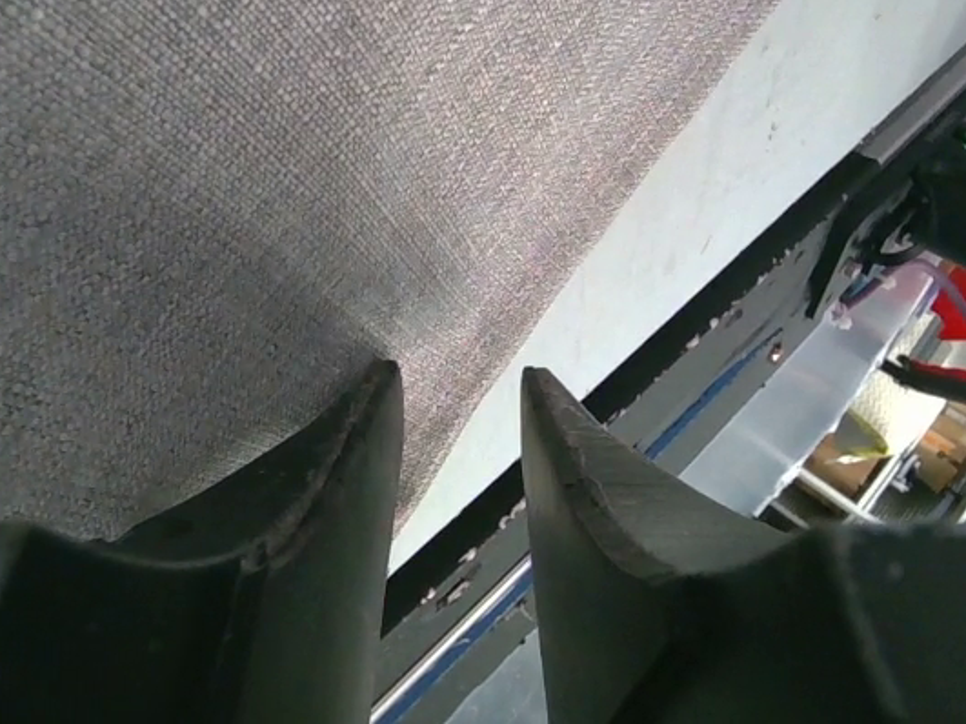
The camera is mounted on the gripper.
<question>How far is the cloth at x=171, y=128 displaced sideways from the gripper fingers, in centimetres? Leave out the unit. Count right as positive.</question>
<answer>-3</answer>
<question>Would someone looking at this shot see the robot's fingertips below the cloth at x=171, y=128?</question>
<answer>yes</answer>
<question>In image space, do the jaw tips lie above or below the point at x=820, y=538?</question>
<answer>above</answer>
